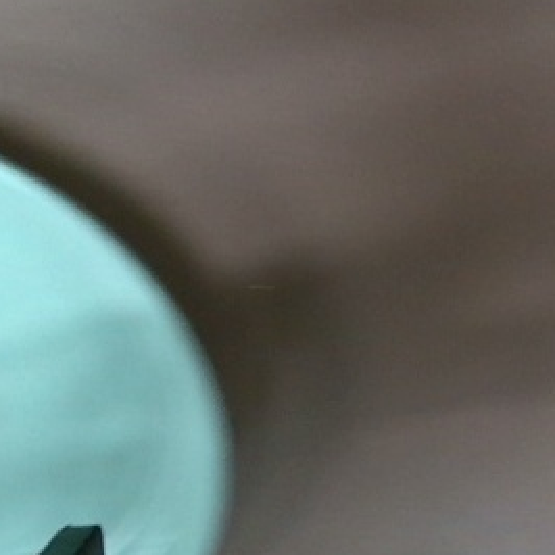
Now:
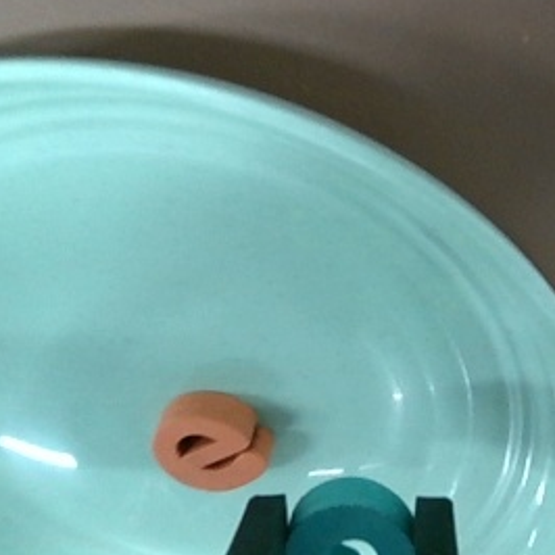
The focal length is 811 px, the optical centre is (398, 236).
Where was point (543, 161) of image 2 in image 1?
[82, 130]
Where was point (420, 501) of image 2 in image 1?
on the gripper
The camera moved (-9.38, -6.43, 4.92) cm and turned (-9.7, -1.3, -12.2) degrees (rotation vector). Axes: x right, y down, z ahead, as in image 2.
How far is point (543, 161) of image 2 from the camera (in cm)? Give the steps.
Match in image 1: (82, 130)
Lens distortion: small
Corrected for the turn = (82, 130) rotated by (9.7, 1.3, 12.2) degrees = (135, -78)
Parallax in x = 135 - 543 = -408 px
Pixels from centre = 135 - 398 = -263 px
Depth = (focal length × move right - pixels from centre × move ahead) / parallax = (811 × (-9.38) - (-263) × 4.92) / (-408) = (-7607.18 - (-1293.96)) / (-408) = -6313.22 / (-408) = 15.5 cm
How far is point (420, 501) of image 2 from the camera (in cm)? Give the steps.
Match in image 1: it moves with the camera, so can't triangulate
Depth ≈ 15.5 cm
